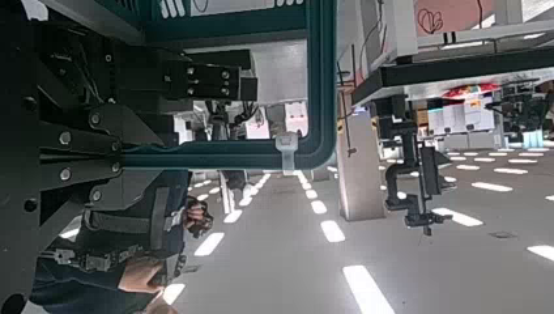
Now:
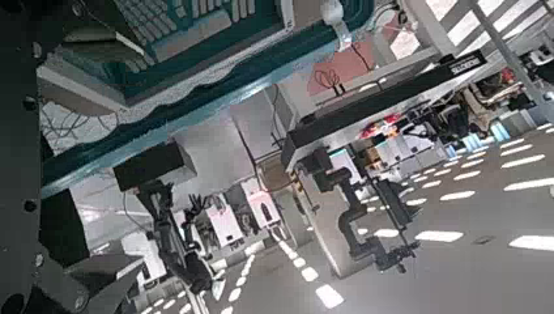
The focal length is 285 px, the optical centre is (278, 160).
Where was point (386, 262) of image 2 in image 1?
[416, 220]
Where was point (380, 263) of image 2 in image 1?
[411, 219]
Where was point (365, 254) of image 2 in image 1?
[400, 207]
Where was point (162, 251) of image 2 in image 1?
[210, 143]
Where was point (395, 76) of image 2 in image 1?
[517, 40]
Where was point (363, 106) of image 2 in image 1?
[470, 65]
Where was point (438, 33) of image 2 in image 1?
out of view
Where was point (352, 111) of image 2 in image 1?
[455, 66]
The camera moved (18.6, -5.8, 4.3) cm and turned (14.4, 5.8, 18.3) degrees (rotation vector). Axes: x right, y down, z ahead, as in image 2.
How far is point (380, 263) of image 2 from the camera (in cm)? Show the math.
In image 1: (411, 219)
Lens distortion: small
Corrected for the turn = (411, 219) rotated by (-14.4, -5.8, -18.3) degrees = (408, 250)
Parallax in x = 408 - 380 = 28 px
Pixels from centre = 408 - 278 = 130 px
Depth = (focal length * move right - pixels from centre * move ahead) / parallax = (285 * 18.6 - 130 * 4.3) / 28 = (5301 - 559) / 28 = 4742 / 28 = 169.4 cm
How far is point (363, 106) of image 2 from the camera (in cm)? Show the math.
In image 1: (470, 65)
Lens distortion: small
Corrected for the turn = (470, 65) rotated by (-14.4, -5.8, -18.3) degrees = (396, 98)
Parallax in x = 396 - 363 = 33 px
Pixels from centre = 396 - 278 = 118 px
Depth = (focal length * move right - pixels from centre * move ahead) / parallax = (285 * 18.6 - 118 * 4.3) / 33 = (5301 - 507.4) / 33 = 4793.6 / 33 = 145.3 cm
